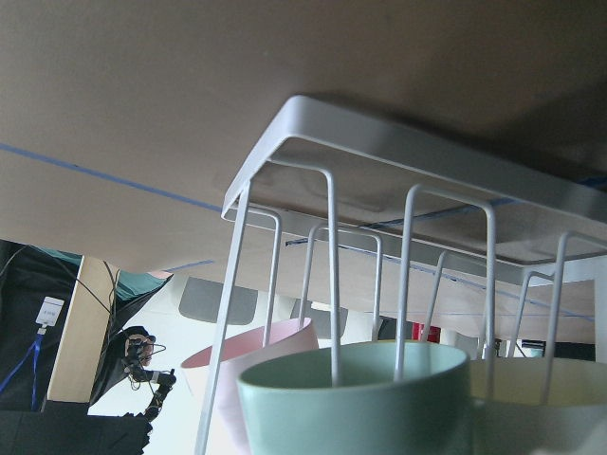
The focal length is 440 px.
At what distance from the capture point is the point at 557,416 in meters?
0.138

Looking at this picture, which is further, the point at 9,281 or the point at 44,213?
the point at 9,281

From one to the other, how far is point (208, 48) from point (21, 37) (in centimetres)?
5.9

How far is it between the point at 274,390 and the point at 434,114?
10.2 cm

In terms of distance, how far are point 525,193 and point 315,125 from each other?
0.086m

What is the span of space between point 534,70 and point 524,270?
9.20 inches

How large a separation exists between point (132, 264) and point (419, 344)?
0.533 meters

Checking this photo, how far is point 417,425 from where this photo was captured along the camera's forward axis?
128 millimetres

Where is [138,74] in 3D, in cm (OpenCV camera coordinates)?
(-5.4, -5.1, 14.4)

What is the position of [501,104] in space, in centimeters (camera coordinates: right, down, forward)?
(6.0, -3.8, 13.4)

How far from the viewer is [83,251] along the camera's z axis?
0.562 meters

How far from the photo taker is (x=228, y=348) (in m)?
0.277

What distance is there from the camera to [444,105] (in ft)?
0.453

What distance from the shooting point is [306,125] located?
13.9 cm

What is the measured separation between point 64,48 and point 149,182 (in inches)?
4.86

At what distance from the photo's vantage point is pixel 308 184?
22.1 cm

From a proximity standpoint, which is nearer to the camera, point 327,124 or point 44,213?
point 327,124

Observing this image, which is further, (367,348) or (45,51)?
(367,348)

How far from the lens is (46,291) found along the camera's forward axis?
140.0cm

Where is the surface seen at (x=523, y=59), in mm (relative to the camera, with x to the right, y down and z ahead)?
(56, -44, 113)

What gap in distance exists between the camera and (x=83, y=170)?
247 mm

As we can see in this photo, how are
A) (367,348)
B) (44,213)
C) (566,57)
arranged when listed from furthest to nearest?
(44,213), (367,348), (566,57)

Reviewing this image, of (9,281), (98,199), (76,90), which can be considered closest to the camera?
(76,90)
